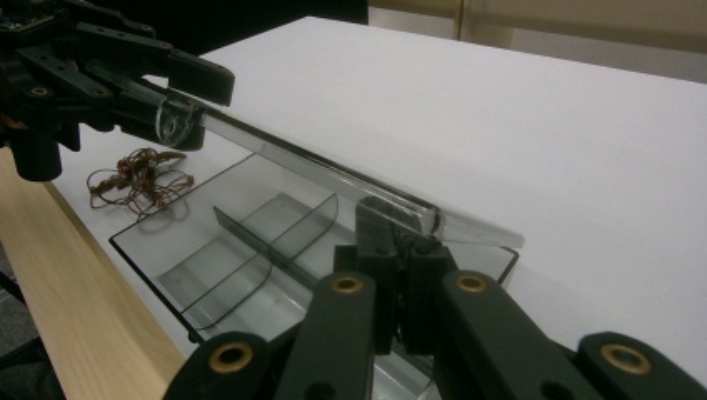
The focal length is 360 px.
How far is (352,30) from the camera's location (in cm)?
59.1

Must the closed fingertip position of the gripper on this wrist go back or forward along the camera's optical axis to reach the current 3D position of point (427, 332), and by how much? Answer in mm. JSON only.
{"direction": "back", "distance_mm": 37}

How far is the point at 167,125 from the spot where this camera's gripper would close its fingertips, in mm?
136

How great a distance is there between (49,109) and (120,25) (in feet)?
0.284

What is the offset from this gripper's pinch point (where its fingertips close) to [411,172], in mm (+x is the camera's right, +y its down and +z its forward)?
(38, -29, 181)

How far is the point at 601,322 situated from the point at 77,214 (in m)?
0.366

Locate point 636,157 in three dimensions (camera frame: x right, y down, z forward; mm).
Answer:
(228, -34, 290)

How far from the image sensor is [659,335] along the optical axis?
0.180 metres

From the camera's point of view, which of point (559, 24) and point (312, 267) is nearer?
point (312, 267)

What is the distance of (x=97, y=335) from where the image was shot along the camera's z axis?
0.736ft

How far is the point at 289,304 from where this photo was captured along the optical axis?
0.685 feet

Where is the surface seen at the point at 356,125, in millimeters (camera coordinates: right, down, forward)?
(3, -72, 355)

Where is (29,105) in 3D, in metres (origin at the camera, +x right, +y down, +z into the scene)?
(-0.148, -0.043, 0.164)

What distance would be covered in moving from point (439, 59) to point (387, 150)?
22.7 cm

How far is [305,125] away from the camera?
0.363 m

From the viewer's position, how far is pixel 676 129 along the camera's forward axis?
0.316 metres

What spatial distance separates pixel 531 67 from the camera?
1.423 ft

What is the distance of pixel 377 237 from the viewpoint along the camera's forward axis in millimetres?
81

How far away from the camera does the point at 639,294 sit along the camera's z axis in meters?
0.198

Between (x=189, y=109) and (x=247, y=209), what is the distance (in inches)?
3.89

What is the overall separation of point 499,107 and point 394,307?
13.38 inches

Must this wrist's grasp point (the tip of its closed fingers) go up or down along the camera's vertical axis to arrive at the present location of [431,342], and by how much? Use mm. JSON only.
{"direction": "down", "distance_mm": 23}

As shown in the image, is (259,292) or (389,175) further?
(389,175)

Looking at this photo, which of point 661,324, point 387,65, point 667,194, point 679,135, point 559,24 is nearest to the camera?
point 661,324

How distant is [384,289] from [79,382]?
22.2 cm

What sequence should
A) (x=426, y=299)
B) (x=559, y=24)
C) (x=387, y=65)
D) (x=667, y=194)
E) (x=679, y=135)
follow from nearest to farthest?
(x=426, y=299)
(x=667, y=194)
(x=679, y=135)
(x=387, y=65)
(x=559, y=24)

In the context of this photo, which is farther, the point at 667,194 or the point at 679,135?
the point at 679,135
